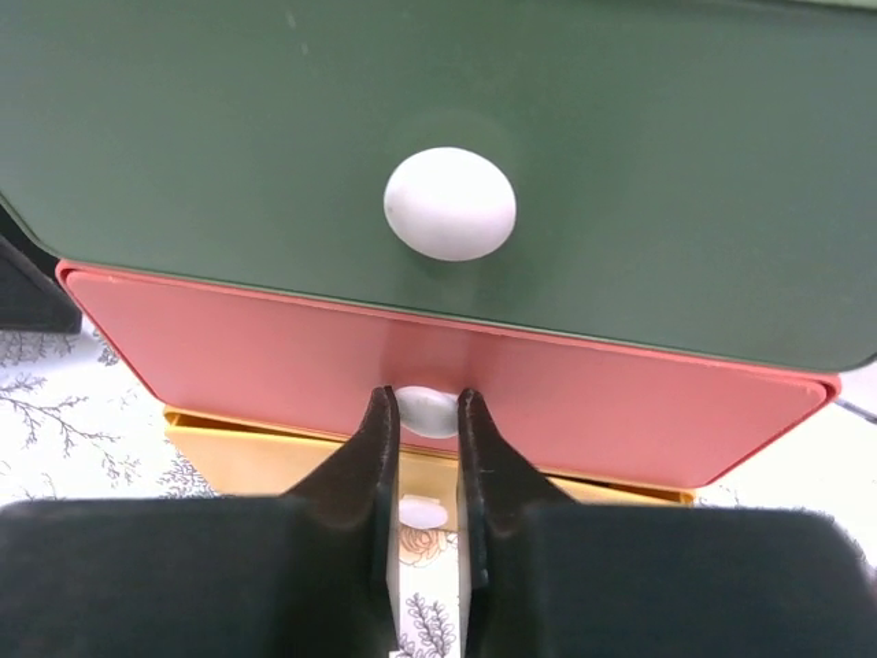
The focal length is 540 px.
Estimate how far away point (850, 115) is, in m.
0.073
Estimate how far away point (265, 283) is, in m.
0.117
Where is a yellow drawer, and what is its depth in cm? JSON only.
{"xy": [244, 459], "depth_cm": 19.2}
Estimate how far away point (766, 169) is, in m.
0.081
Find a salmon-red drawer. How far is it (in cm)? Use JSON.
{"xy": [589, 410], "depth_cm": 14.0}
